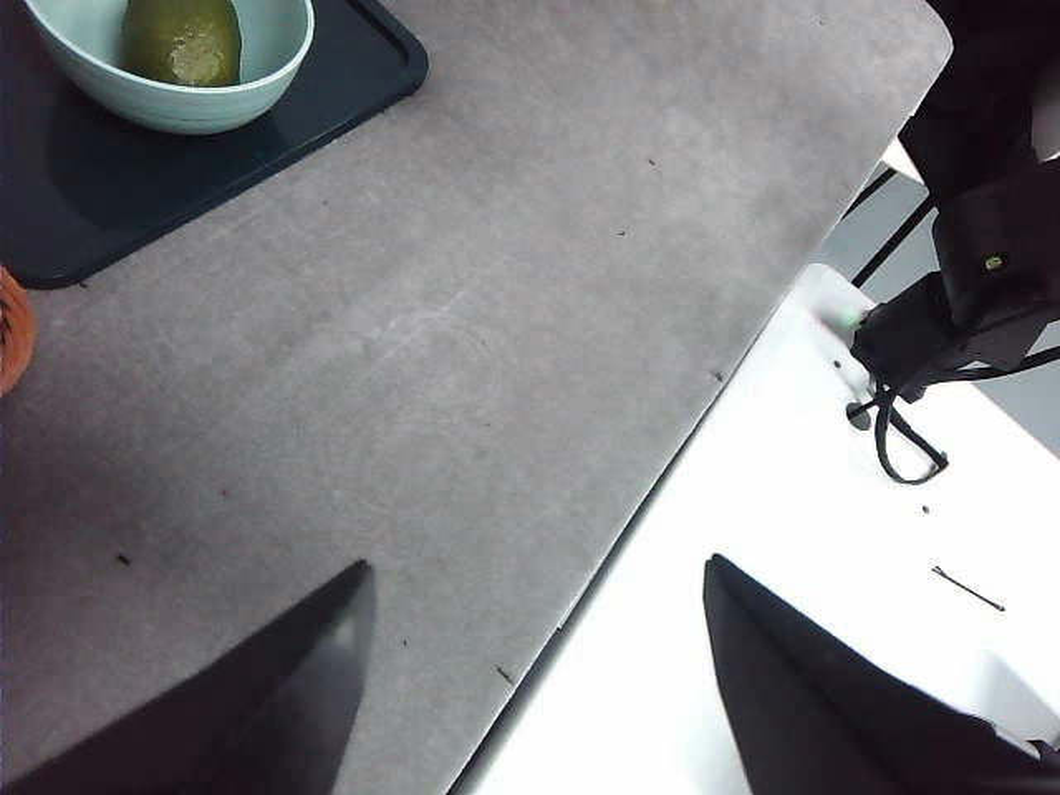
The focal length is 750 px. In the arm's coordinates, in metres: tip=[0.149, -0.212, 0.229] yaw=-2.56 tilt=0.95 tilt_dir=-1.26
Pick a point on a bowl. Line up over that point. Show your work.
Bowl: at (249, 91)
Where the gripper would land: (356, 737)
Gap right in the image ≈ -0.089 m
Gap up in the image ≈ 0.254 m
Image right, in the arm's axes = (cos(yaw), sin(yaw)) = (cos(-2.56), sin(-2.56)) = (-0.836, -0.549)
Image up, in the arm's axes = (-sin(yaw), cos(yaw)) = (0.549, -0.836)
Move = gap right · image right + gap up · image up = -0.089 · (-0.836, -0.549) + 0.254 · (0.549, -0.836) = (0.214, -0.163) m
New position = tip + move = (0.149, -0.212) + (0.214, -0.163) = (0.363, -0.375) m
Length of the move = √(0.214² + (-0.163)²) = 0.269 m
Lined up before the move (within 0.02 m)? 0.269 ≥ 0.02, so no
